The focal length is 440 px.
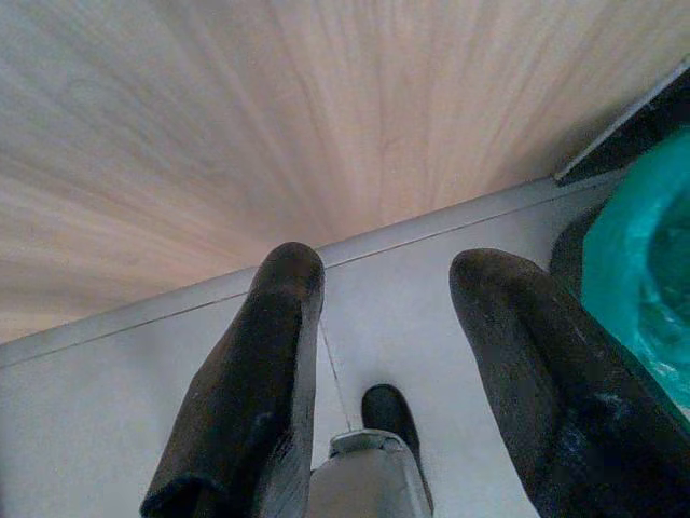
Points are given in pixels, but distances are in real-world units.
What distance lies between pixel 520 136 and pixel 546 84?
0.323 ft

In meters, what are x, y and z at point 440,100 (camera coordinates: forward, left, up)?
(0.310, -0.068, 0.109)

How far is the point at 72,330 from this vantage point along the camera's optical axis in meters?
0.715

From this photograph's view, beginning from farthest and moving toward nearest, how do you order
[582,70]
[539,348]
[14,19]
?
[582,70], [14,19], [539,348]

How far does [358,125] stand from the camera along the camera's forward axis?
315 millimetres

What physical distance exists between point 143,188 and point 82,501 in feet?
2.066

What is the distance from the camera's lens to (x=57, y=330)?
71.8 cm

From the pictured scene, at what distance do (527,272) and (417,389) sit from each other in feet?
1.952

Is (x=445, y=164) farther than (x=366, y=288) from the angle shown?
No

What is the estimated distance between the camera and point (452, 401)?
624 millimetres

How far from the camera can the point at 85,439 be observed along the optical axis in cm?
68.9

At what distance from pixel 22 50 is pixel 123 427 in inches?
26.16

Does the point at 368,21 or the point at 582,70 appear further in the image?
the point at 582,70

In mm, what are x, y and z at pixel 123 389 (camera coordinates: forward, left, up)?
(691, 359, -221)

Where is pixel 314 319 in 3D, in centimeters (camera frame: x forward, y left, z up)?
(8.7, 0.6, -1.4)

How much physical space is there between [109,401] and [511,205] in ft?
2.311

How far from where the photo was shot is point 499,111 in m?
0.358

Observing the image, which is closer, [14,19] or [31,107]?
[14,19]

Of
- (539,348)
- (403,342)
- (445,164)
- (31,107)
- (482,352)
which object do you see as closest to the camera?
(539,348)

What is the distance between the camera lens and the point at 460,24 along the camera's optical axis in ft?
0.763

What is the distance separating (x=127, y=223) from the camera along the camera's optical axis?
37.1 cm

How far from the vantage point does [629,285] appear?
37.4 cm

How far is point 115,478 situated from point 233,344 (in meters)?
0.779
